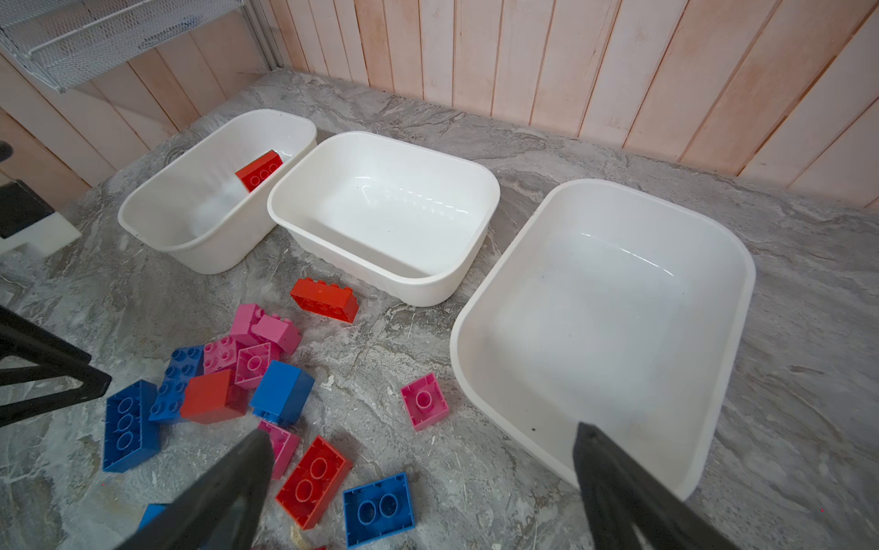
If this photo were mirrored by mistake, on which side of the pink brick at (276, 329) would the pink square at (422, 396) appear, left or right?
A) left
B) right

A

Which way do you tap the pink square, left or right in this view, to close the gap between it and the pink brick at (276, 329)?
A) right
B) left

B

